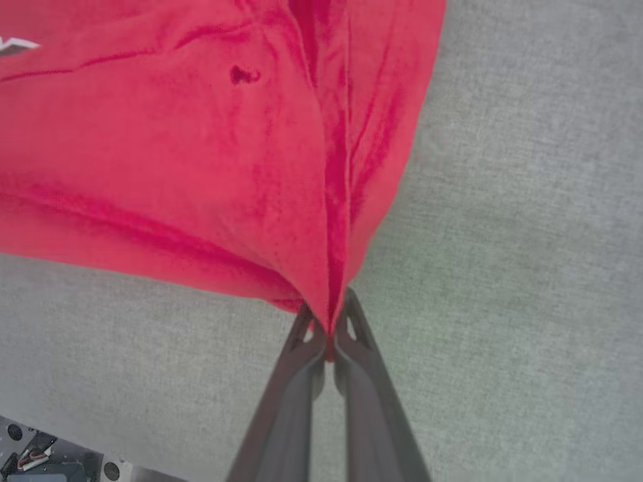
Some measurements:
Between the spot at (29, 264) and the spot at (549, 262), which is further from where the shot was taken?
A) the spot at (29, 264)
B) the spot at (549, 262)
A
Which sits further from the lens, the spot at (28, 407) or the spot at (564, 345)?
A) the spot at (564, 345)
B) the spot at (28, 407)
B
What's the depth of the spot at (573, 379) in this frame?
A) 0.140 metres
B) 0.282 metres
A
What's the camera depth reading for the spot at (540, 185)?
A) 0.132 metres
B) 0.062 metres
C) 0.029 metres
A
